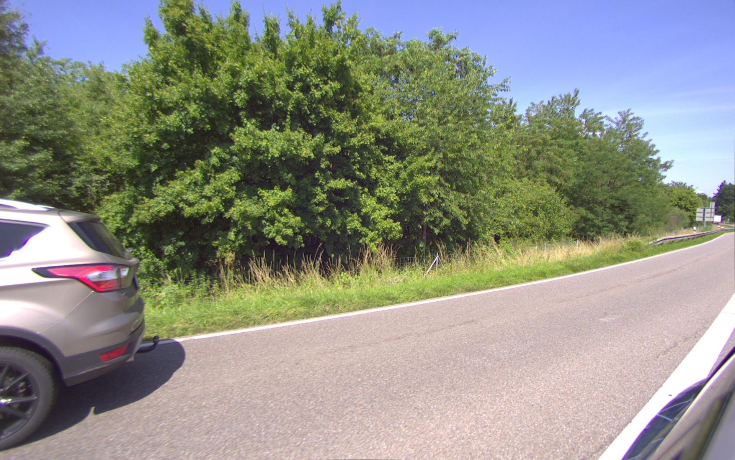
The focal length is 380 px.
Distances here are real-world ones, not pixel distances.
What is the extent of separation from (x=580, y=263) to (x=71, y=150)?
16740 millimetres

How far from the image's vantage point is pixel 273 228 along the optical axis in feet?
32.0

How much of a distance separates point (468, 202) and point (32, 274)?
49.0ft

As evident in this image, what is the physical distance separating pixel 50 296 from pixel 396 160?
12437 millimetres

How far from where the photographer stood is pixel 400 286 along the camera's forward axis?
887 cm

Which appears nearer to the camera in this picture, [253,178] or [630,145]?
[253,178]

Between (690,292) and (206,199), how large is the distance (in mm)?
11444

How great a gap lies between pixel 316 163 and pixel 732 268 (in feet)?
46.4

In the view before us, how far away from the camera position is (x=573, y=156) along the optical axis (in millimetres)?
40234

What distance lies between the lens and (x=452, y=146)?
15691mm

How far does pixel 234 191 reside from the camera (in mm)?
9287

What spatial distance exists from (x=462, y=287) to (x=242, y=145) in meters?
6.15

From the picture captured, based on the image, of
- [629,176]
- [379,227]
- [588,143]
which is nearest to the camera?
[379,227]

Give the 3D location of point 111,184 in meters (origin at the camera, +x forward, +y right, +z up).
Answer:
(13.66, -9.03, 1.43)

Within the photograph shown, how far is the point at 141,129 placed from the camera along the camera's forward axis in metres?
9.77

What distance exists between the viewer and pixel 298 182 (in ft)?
34.5

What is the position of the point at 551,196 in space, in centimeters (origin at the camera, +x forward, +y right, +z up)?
(3384, 1678, 246)

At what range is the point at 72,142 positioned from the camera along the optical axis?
12399mm

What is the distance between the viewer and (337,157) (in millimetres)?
11001

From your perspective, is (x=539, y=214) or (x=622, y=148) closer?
(x=539, y=214)

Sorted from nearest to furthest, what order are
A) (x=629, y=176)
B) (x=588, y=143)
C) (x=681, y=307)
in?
(x=681, y=307) → (x=629, y=176) → (x=588, y=143)

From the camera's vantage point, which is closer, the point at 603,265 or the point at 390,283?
the point at 390,283

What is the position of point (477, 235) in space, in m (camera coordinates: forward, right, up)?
(24.86, 7.52, -0.66)
